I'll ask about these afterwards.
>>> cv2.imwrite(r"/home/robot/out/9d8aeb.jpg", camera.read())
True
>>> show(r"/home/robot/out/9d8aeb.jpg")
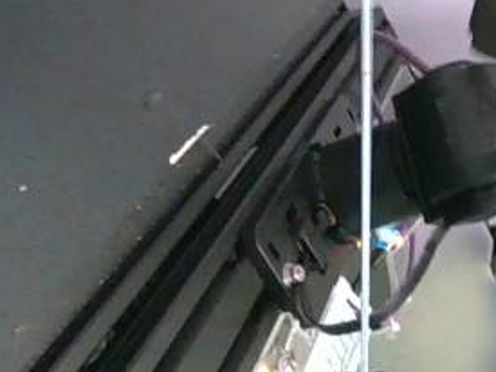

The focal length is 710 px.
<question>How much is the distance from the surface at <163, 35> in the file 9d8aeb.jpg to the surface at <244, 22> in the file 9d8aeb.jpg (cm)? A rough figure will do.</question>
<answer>9 centimetres</answer>
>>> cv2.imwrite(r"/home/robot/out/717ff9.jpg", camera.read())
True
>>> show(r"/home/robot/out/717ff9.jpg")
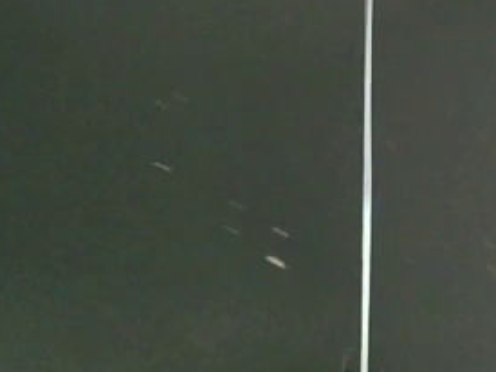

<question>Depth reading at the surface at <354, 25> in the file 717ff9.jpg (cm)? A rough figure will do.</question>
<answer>50 centimetres</answer>
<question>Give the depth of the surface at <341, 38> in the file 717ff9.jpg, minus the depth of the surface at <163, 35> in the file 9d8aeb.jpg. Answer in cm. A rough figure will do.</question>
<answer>9 centimetres</answer>
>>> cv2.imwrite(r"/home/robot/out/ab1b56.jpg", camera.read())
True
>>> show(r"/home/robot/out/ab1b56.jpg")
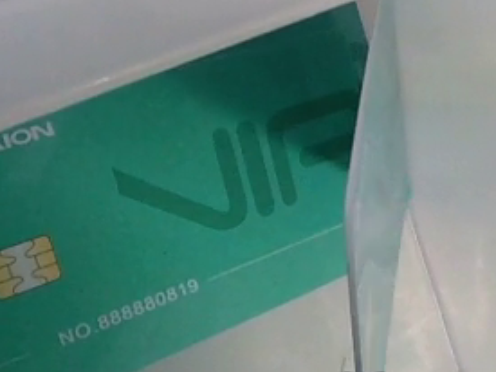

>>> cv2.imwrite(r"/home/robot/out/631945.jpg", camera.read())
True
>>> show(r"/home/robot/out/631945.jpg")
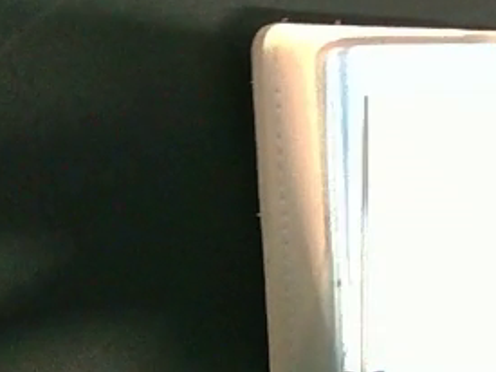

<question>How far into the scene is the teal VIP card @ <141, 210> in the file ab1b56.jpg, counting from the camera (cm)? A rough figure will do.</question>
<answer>14 centimetres</answer>
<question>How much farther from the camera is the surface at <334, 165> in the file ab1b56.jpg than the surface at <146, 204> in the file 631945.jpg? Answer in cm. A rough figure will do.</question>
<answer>2 centimetres</answer>
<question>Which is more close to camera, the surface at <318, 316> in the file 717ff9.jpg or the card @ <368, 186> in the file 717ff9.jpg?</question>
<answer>the surface at <318, 316> in the file 717ff9.jpg</answer>
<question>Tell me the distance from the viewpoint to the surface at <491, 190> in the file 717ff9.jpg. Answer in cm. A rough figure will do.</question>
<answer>57 centimetres</answer>
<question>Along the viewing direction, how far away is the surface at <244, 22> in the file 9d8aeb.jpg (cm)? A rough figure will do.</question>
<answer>46 centimetres</answer>
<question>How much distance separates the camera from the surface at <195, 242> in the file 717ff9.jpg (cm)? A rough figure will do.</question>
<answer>34 centimetres</answer>
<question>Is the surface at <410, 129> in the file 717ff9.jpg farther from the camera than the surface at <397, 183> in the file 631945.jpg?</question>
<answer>yes</answer>
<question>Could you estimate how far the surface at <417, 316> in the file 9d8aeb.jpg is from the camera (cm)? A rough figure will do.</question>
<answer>53 centimetres</answer>
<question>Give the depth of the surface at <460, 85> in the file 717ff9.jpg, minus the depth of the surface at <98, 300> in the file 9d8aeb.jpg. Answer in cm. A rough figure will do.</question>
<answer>29 centimetres</answer>
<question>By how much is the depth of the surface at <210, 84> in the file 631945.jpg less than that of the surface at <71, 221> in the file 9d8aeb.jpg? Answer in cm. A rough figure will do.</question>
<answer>16 centimetres</answer>
